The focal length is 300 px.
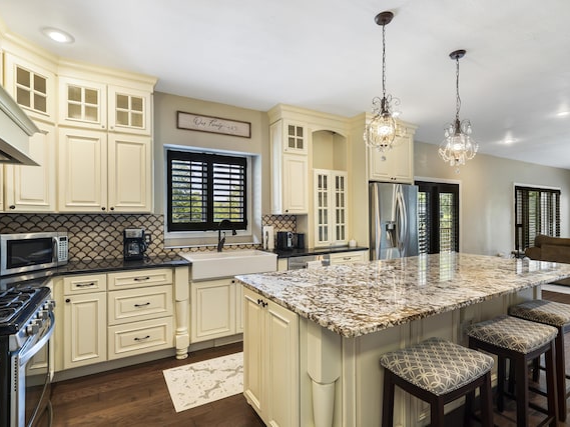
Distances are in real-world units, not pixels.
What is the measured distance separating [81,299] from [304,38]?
274cm

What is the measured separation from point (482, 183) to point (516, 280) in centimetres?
561

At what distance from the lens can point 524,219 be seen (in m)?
7.77

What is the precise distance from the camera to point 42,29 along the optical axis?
7.28ft

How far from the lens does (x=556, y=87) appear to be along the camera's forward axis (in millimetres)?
3265

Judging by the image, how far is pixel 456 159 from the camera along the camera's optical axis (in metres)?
2.87

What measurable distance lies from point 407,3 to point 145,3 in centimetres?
167

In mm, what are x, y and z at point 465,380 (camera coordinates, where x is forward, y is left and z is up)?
(1353, -800, -742)

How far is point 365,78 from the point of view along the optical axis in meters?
3.03

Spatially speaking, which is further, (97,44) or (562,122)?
(562,122)

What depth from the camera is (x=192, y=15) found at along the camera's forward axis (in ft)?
6.82

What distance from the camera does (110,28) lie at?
7.27ft

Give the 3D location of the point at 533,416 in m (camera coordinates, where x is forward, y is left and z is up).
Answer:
(2.05, -1.66, -1.36)

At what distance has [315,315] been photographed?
4.22 ft

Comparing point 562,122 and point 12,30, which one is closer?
point 12,30

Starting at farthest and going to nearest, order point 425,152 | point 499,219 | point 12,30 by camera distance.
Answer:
point 499,219 > point 425,152 > point 12,30

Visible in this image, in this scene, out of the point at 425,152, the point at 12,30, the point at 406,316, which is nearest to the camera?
the point at 406,316

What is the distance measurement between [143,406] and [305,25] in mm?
2953

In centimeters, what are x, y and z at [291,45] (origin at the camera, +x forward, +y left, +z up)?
(244, -5, 135)

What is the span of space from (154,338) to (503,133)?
233 inches

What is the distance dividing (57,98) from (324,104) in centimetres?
273

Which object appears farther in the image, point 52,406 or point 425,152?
point 425,152

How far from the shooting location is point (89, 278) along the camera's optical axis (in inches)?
98.7
